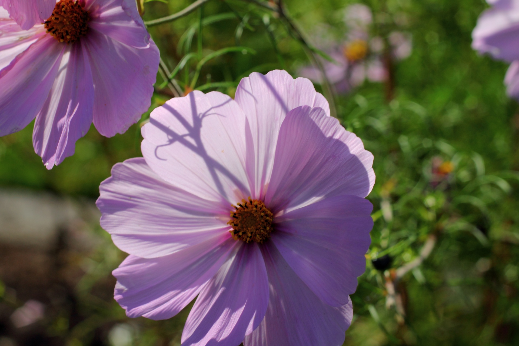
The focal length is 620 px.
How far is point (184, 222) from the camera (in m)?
0.172
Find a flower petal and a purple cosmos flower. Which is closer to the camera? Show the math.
Flower petal: pixel (154, 212), depth ≈ 16.9 cm
Purple cosmos flower: pixel (358, 53), depth ≈ 38.4 cm
Depths: 16.9 < 38.4
Closer: flower petal
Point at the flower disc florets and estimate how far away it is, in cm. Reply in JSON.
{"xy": [251, 221], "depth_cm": 17.0}
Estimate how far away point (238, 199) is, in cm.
17.7
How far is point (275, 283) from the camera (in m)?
0.167
